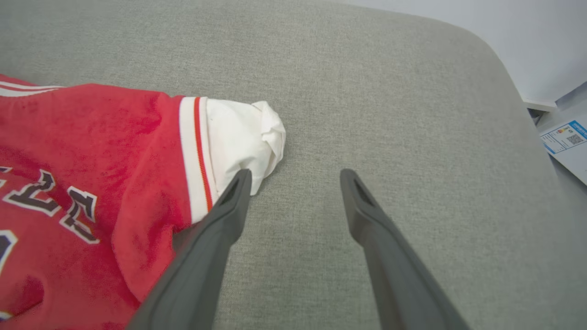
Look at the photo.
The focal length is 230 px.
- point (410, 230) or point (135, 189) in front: point (135, 189)
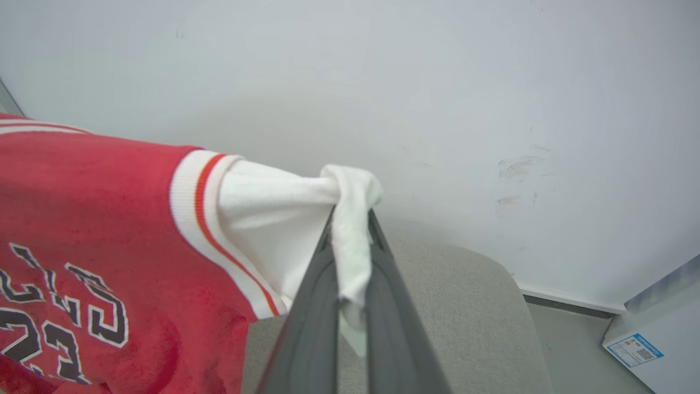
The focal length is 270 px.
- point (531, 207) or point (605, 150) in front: point (605, 150)
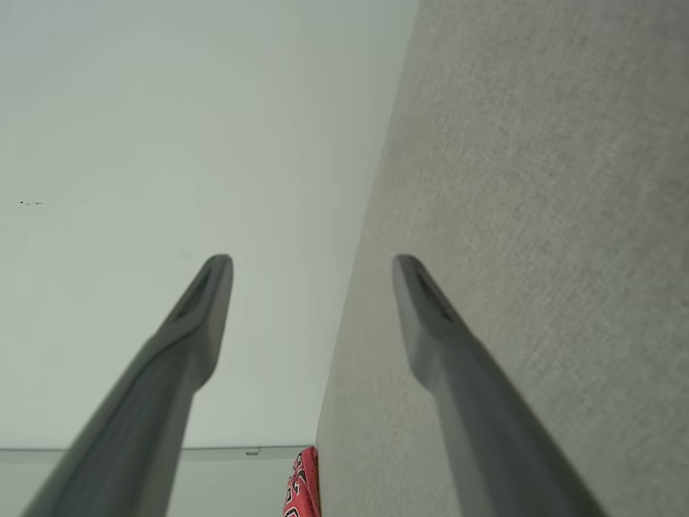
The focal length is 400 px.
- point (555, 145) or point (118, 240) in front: point (555, 145)
